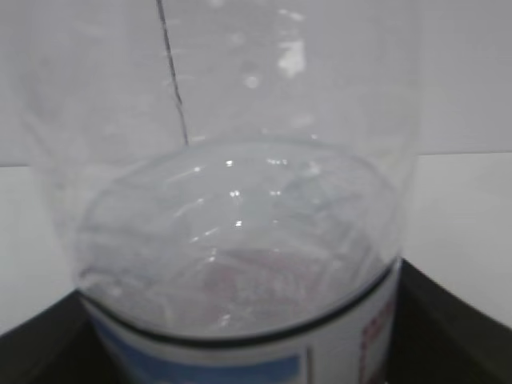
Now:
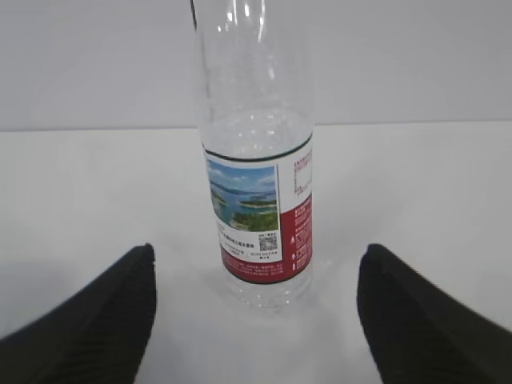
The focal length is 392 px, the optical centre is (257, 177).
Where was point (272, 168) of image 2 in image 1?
[294, 360]
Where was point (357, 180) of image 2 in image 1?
[409, 247]
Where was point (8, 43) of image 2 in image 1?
out of view
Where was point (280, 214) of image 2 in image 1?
out of view
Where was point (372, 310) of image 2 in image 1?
on the gripper
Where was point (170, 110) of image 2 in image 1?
[128, 139]
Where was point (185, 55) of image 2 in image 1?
[144, 61]
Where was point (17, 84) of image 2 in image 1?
out of view
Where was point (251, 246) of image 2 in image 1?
out of view
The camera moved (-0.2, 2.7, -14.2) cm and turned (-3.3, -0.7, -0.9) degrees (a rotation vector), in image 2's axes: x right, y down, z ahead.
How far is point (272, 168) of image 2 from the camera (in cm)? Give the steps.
Match in image 1: (294, 360)
Lens distortion: small
Without the rotation = (294, 360) rotated by (3.3, 0.7, 0.9) degrees = (295, 334)
Disparity in y = 334 - 168 = 166 px
Pixels from centre = 334 - 177 = 157 px
Depth = (focal length · move down - pixels from centre · move ahead) / disparity = (392 · 2.7 - 157 · (-14.2)) / 166 = (1058.4 - (-2229.4)) / 166 = 3287.8 / 166 = 19.8 cm
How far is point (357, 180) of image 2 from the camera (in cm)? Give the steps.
Match in image 1: (409, 247)
Lens distortion: small
Without the rotation = (409, 247) rotated by (3.3, 0.7, 0.9) degrees = (412, 227)
Disparity in x = 412 - 357 = 55 px
Pixels from centre = 412 - 257 = 155 px
Depth = (focal length · move right - pixels from centre · move ahead) / disparity = (392 · (-0.2) - 155 · (-14.2)) / 55 = (-78.4 - (-2201)) / 55 = 2122.6 / 55 = 38.6 cm
